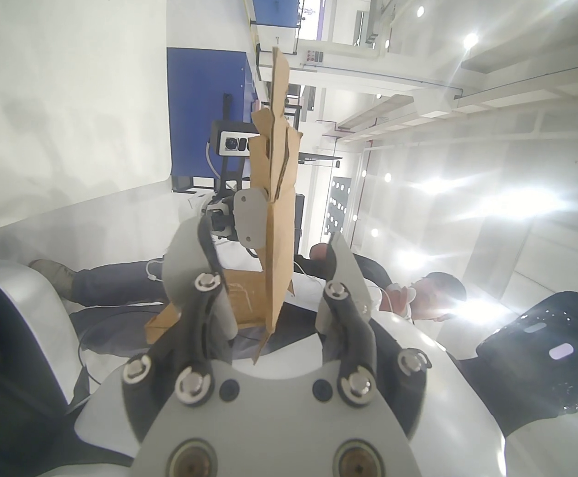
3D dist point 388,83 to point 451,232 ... 381 cm
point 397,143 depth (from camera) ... 710 cm
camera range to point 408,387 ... 6 cm
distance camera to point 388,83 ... 521 cm
